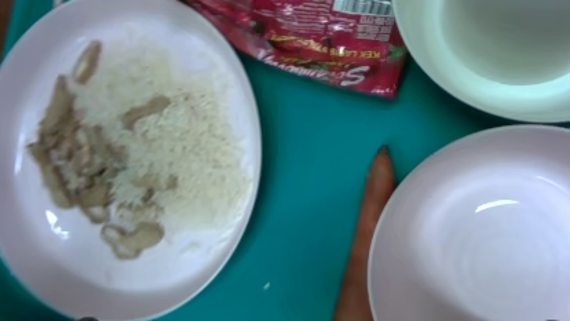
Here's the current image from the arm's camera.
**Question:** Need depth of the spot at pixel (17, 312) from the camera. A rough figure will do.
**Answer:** The distance from the camera to the spot at pixel (17, 312) is 29 centimetres.

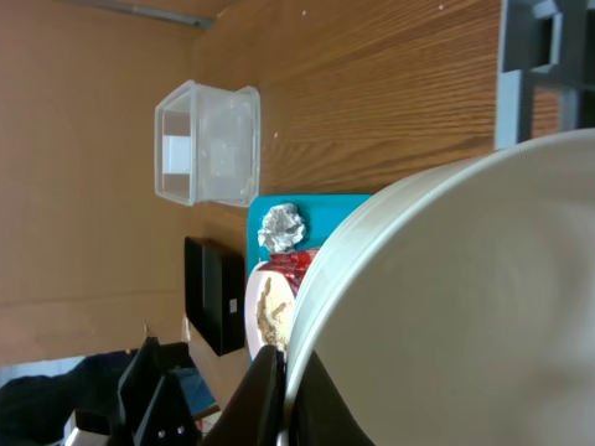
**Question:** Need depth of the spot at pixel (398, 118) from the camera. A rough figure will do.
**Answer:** The distance from the camera to the spot at pixel (398, 118) is 35 centimetres.

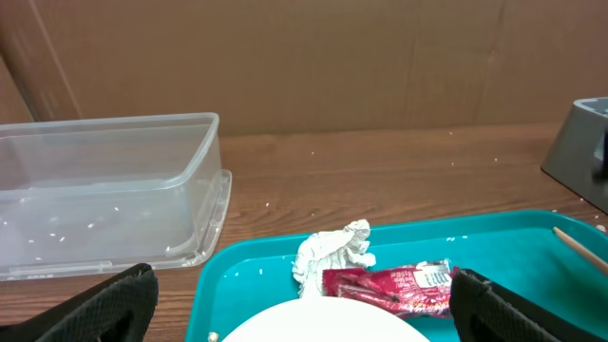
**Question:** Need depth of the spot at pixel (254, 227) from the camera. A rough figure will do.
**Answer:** The distance from the camera to the spot at pixel (254, 227) is 38 centimetres.

